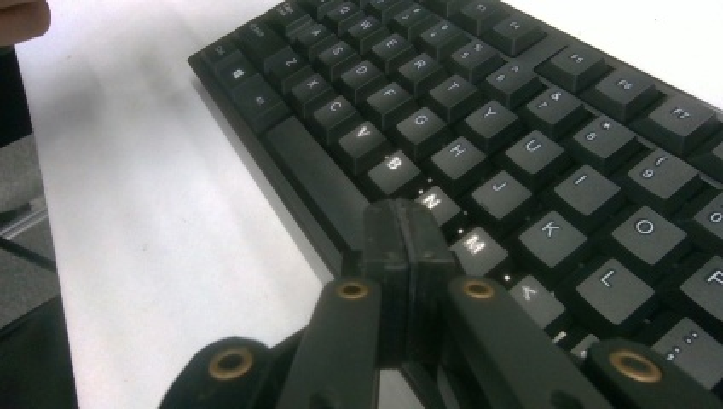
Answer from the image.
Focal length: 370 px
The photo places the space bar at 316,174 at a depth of 131 millimetres.
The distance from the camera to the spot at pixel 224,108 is 164 millimetres.
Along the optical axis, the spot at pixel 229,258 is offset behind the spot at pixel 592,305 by 49 millimetres.
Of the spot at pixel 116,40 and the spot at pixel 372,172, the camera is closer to the spot at pixel 372,172.
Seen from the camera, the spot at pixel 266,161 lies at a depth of 144 millimetres.
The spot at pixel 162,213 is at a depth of 156 millimetres.
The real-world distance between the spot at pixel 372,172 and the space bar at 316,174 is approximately 21 millimetres.
